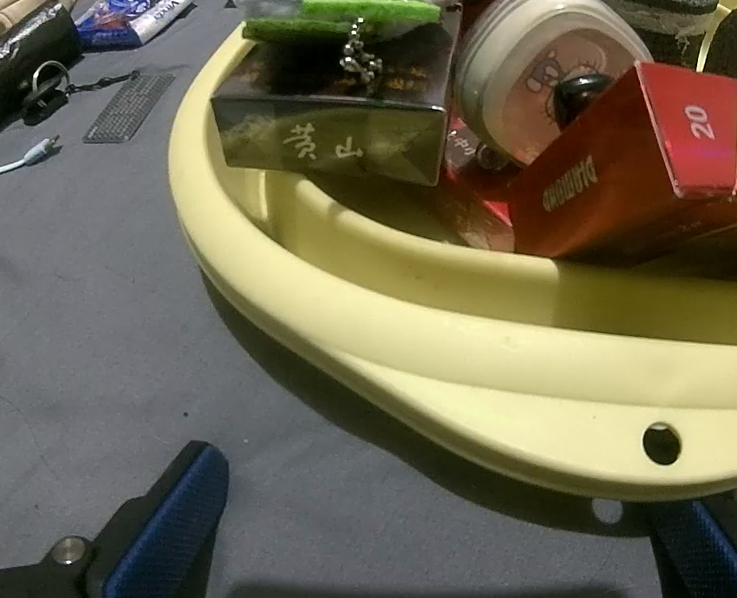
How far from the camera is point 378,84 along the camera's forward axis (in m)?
0.092

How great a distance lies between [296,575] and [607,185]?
9.6 centimetres

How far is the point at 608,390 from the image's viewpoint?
71 mm

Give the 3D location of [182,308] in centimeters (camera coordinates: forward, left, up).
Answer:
(12.9, 5.2, -0.2)

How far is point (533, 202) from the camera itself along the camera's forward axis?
0.319ft

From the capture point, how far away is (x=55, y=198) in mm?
162

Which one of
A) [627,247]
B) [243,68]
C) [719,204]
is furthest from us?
[243,68]

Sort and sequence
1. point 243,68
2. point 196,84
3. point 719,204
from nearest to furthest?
1. point 719,204
2. point 243,68
3. point 196,84

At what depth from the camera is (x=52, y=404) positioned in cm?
11.5

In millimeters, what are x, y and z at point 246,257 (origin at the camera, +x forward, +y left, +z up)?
(94, 24, 8)

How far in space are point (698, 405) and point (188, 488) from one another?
0.311ft

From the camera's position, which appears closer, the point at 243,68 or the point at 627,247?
the point at 627,247

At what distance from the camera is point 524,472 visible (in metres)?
0.072

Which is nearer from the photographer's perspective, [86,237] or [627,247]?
[627,247]

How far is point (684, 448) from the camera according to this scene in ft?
0.209

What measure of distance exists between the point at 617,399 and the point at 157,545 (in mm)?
84

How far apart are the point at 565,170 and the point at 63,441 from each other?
0.449ft

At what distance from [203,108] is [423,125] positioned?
0.066 meters

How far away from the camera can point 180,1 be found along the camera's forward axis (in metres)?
0.236

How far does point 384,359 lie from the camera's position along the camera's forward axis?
81 mm

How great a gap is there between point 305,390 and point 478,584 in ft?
0.191

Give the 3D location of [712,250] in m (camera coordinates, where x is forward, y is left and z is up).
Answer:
(0.074, -0.063, 0.010)
